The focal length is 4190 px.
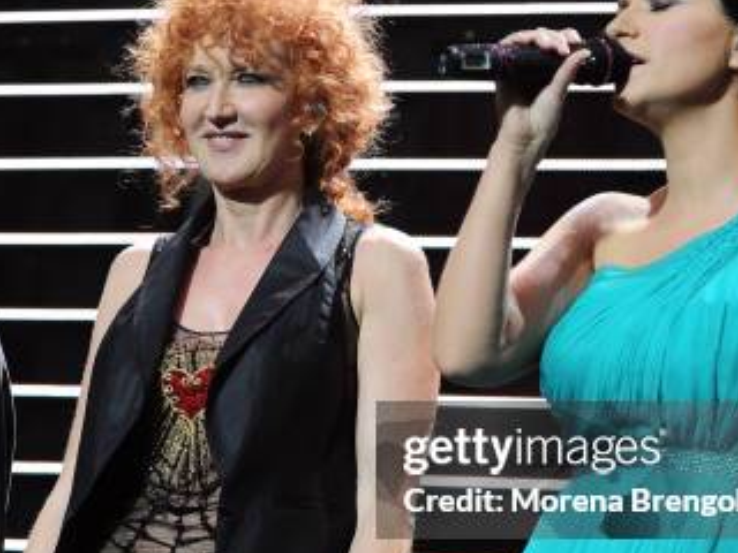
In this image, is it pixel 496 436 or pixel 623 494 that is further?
pixel 496 436

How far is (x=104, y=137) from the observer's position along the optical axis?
8561 mm

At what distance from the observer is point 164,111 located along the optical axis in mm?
5540

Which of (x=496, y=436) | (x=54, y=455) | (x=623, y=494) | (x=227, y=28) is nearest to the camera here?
(x=623, y=494)

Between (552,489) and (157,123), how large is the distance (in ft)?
3.55

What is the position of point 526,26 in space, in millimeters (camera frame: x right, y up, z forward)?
(306, 485, 8126)

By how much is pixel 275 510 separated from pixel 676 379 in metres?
0.61

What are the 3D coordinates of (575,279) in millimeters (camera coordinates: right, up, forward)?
(238, -4, 4841)

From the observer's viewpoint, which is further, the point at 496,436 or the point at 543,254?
the point at 496,436

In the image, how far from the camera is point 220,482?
484 centimetres

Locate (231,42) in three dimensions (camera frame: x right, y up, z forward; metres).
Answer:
(-0.17, 0.30, 5.28)

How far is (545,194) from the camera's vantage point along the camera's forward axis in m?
8.00

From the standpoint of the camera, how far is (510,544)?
7889mm

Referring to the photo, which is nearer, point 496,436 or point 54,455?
point 496,436

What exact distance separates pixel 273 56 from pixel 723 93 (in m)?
0.81

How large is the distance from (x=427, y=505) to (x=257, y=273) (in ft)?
1.29

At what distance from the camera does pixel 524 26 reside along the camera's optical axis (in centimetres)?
817

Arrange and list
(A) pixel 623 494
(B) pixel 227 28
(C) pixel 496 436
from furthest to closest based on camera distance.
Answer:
(C) pixel 496 436 > (B) pixel 227 28 > (A) pixel 623 494

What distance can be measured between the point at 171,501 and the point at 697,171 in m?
0.74

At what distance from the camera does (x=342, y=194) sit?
5381 millimetres

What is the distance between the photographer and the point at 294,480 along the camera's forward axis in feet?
15.9

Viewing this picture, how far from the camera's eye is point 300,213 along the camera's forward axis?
5.21 metres

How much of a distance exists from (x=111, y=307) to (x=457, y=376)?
2.42ft
